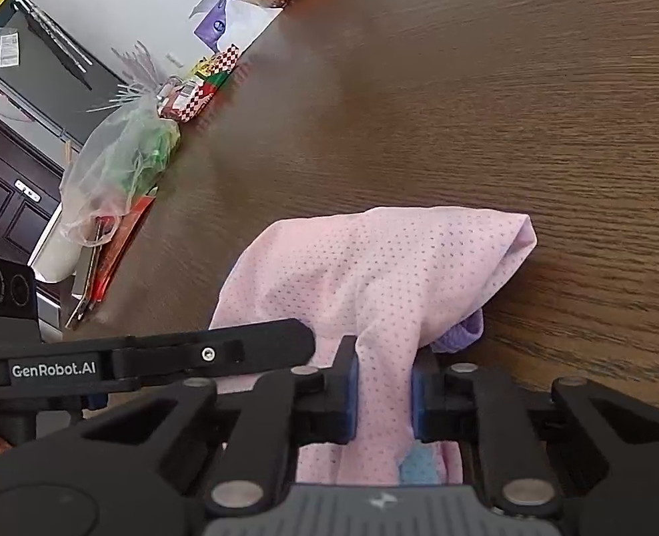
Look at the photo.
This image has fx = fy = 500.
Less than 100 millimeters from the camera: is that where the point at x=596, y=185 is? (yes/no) No.
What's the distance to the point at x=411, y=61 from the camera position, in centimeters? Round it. 30 centimeters.
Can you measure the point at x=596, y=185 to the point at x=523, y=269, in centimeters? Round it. 4 centimeters.
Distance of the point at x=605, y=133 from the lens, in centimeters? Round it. 16 centimeters.
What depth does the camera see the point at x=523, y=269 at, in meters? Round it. 0.16 meters.
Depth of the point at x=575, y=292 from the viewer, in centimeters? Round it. 14 centimeters.
